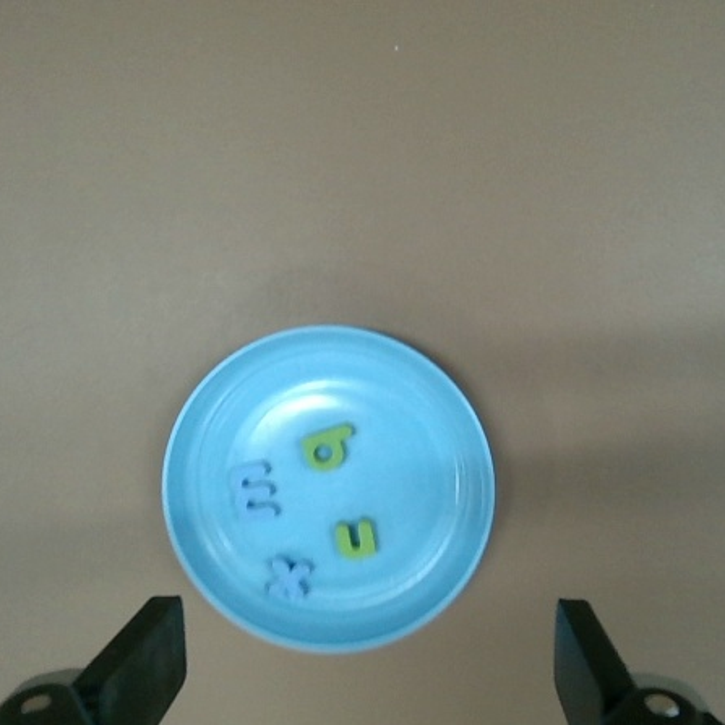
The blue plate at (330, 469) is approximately 0.198 m in width.
